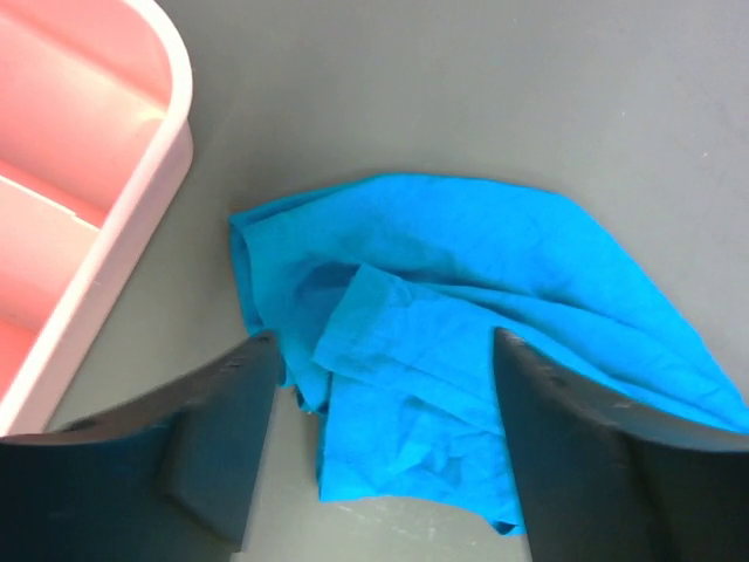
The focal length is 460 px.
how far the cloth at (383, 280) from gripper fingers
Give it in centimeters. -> ~5.7 centimeters
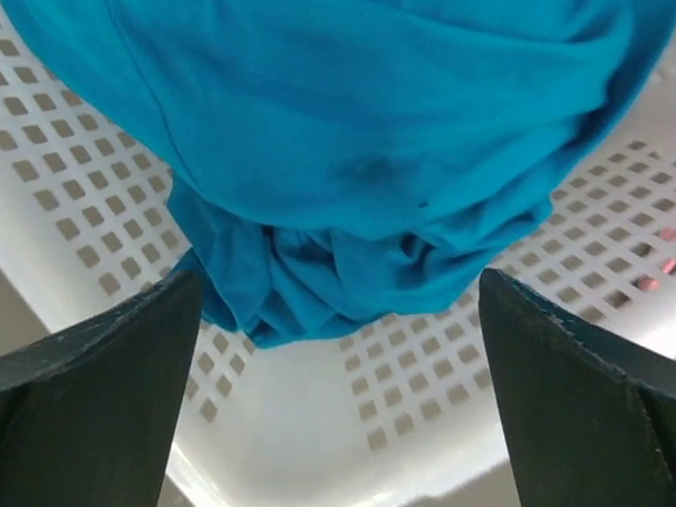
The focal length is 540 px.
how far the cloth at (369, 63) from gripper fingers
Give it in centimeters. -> ~5.9 centimeters
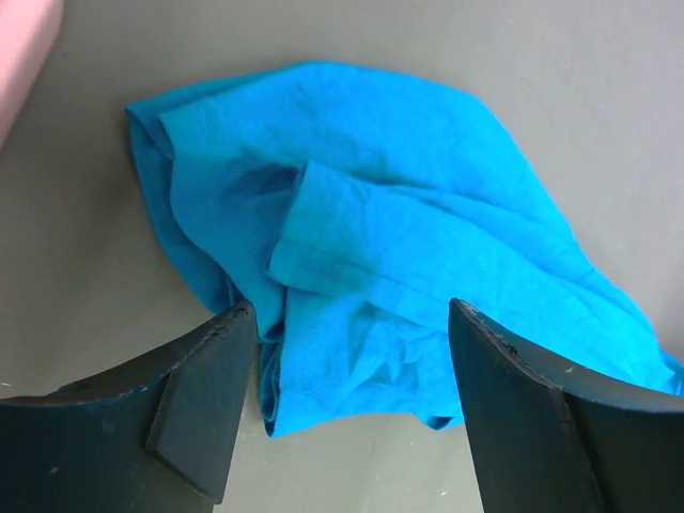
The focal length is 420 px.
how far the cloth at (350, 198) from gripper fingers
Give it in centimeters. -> ~4.7 centimeters
